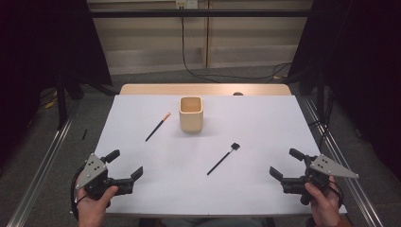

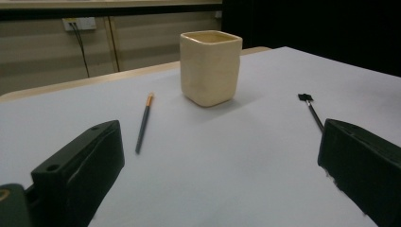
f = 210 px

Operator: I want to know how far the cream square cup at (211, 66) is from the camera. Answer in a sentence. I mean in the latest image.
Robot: From the lens, the cream square cup at (211, 66) is about 0.308 m away.
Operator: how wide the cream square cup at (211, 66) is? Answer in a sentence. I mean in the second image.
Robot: The width across the cream square cup at (211, 66) works out to 0.097 m.
